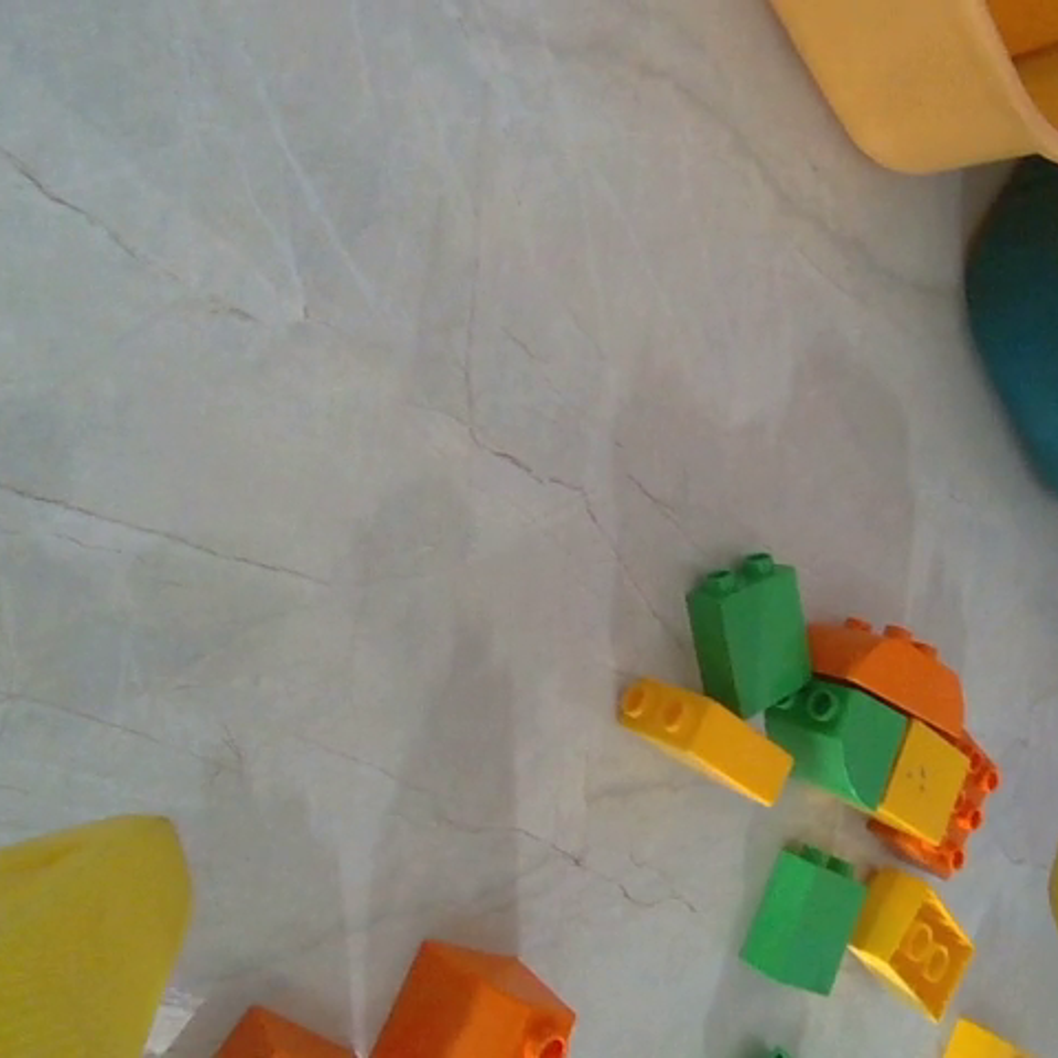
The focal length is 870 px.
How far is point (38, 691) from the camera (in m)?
0.163
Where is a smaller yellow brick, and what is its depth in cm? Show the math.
Location: (695, 728)
Edges: (627, 693), (786, 778)
Apparent span = √((786 − 627)² + (778 − 693)²) = 180 px
Actual span ≈ 5.0 cm
Distance from the camera = focal length × actual span ÷ apparent span = 870 × 5.0 ÷ 180 = 24.2 cm
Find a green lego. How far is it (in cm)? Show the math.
Location: (743, 611)
Edges: (737, 566), (763, 709)
Apparent span = √((763 − 737)² + (709 − 566)²) = 145 px
Actual span ≈ 4.3 cm
Distance from the camera = focal length × actual span ÷ apparent span = 870 × 4.3 ÷ 145 = 25.8 cm
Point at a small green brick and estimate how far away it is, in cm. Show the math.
Location: (812, 902)
Edges: (781, 982), (829, 857)
Apparent span = √((829 − 781)² + (982 − 857)²) = 134 px
Actual span ≈ 4.2 cm
Distance from the camera = focal length × actual span ÷ apparent span = 870 × 4.2 ÷ 134 = 27.3 cm
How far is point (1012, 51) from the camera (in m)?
0.306
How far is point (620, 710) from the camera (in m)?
0.245
